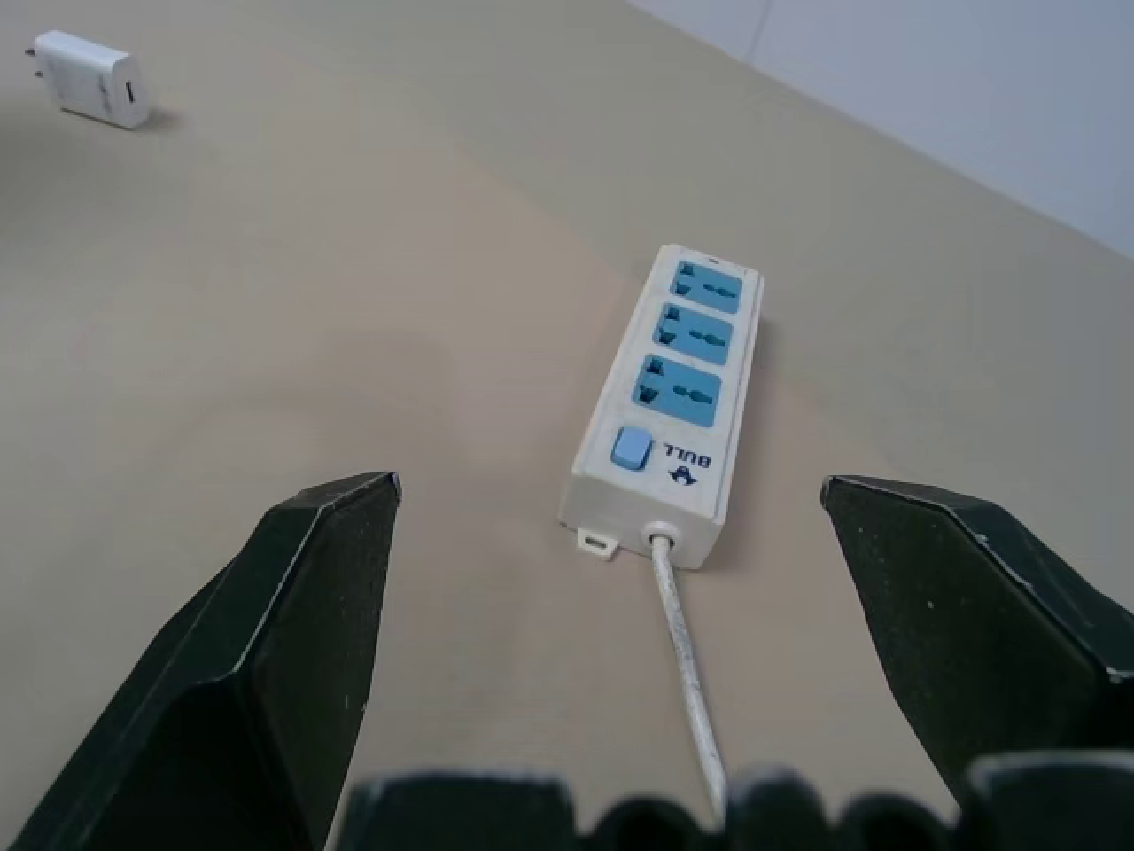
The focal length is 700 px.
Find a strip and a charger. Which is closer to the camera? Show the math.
Strip: at (668, 396), depth ≈ 27.0 cm
Charger: at (89, 78), depth ≈ 37.9 cm
Compare the depths: 27.0 < 37.9
Closer to the camera: strip
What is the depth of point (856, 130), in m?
0.636
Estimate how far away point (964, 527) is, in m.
0.073
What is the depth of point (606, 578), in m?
0.255
